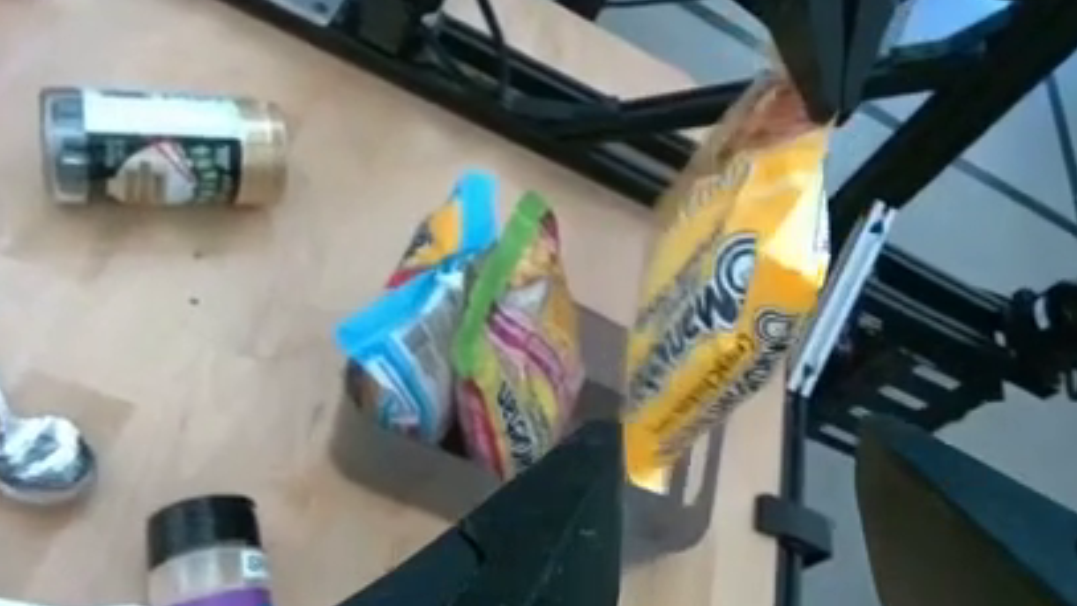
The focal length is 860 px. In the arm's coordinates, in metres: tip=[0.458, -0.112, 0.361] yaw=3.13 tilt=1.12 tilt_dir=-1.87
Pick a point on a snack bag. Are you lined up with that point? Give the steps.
Snack bag: pixel (517, 342)
Going straight down, the gripper lands: below the image
Error right in the image ≈ 0.051 m
Error up in the image ≈ 0.190 m
Image right, in the arm's axes = (cos(yaw), sin(yaw)) = (cos(3.13), sin(3.13)) = (-1.000, 0.012)
Image up, in the arm's axes = (-sin(yaw), cos(yaw)) = (-0.012, -1.000)
Move = error right × image right + error up × image up = 0.051 × (-1.000, 0.012) + 0.190 × (-0.012, -1.000) = (-0.053, -0.189) m
Target = tip + move = (0.458, -0.112) + (-0.053, -0.189) = (0.405, -0.301) m
Distance to move = √((-0.053)² + (-0.189)²) = 0.196 m
Lined up (within 0.02 m)? 0.196 ≥ 0.02, so no
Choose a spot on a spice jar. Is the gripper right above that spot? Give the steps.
Spice jar: pixel (210, 580)
Going straight down, the gripper lands: below the image
Error right in the image ≈ -0.044 m
Error up in the image ≈ 0.076 m
Image right, in the arm's axes = (cos(yaw), sin(yaw)) = (cos(3.13), sin(3.13)) = (-1.000, 0.012)
Image up, in the arm's axes = (-sin(yaw), cos(yaw)) = (-0.012, -1.000)
Move = error right × image right + error up × image up = -0.044 × (-1.000, 0.012) + 0.076 × (-0.012, -1.000) = (0.043, -0.077) m
Target = tip + move = (0.458, -0.112) + (0.043, -0.077) = (0.501, -0.189) m
Distance to move = √(0.043² + (-0.077)²) = 0.088 m
Lined up (within 0.02 m)? 0.088 ≥ 0.02, so no
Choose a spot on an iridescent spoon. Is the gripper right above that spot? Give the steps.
Iridescent spoon: pixel (41, 459)
Going straight down, the gripper lands: below the image
Error right in the image ≈ -0.122 m
Error up in the image ≈ 0.123 m
Image right, in the arm's axes = (cos(yaw), sin(yaw)) = (cos(3.13), sin(3.13)) = (-1.000, 0.012)
Image up, in the arm's axes = (-sin(yaw), cos(yaw)) = (-0.012, -1.000)
Move = error right × image right + error up × image up = -0.122 × (-1.000, 0.012) + 0.123 × (-0.012, -1.000) = (0.121, -0.124) m
Target = tip + move = (0.458, -0.112) + (0.121, -0.124) = (0.579, -0.236) m
Distance to move = √(0.121² + (-0.124)²) = 0.173 m
Lined up (within 0.02 m)? 0.173 ≥ 0.02, so no
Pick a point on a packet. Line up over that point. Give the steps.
Packet: pixel (398, 334)
Going straight down, the gripper lands: below the image
Error right in the image ≈ -0.007 m
Error up in the image ≈ 0.162 m
Image right, in the arm's axes = (cos(yaw), sin(yaw)) = (cos(3.13), sin(3.13)) = (-1.000, 0.012)
Image up, in the arm's axes = (-sin(yaw), cos(yaw)) = (-0.012, -1.000)
Move = error right × image right + error up × image up = -0.007 × (-1.000, 0.012) + 0.162 × (-0.012, -1.000) = (0.005, -0.162) m
Target = tip + move = (0.458, -0.112) + (0.005, -0.162) = (0.463, -0.274) m
Distance to move = √(0.005² + (-0.162)²) = 0.162 m
Lined up to begin with (within 0.02 m)? 0.162 ≥ 0.02, so no
